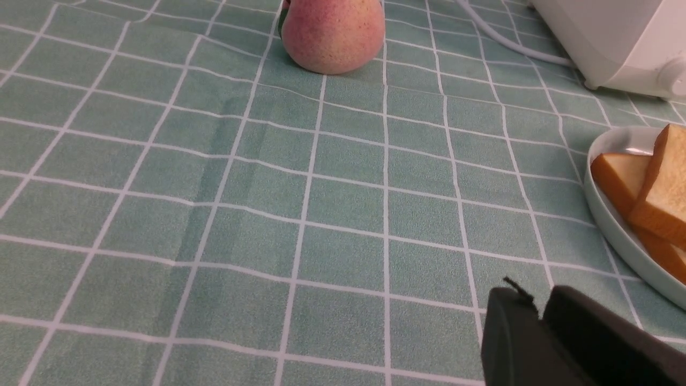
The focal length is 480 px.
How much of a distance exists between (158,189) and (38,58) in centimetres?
12.4

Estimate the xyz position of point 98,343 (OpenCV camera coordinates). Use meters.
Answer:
(-0.095, 0.055, 0.186)

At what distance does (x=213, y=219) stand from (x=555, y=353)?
0.186 m

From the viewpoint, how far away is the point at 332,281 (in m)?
0.236

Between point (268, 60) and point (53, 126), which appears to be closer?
point (53, 126)

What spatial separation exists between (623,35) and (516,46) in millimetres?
99

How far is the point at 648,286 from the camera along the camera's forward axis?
29.0 centimetres

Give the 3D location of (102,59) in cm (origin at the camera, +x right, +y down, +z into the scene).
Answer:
(-15.2, -8.7, 30.3)

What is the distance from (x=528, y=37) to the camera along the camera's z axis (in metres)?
0.507

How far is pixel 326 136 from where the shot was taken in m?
0.312

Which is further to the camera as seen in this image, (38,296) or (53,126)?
(53,126)

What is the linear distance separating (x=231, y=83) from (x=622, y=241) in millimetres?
265

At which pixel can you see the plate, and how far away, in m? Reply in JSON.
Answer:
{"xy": [608, 147], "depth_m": 0.365}

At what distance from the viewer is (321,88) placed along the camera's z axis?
34.8 centimetres

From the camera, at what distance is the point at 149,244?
222 millimetres

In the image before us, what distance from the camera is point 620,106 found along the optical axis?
0.461 metres

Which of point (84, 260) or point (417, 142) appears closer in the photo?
point (84, 260)

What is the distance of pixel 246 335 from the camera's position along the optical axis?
0.672 ft
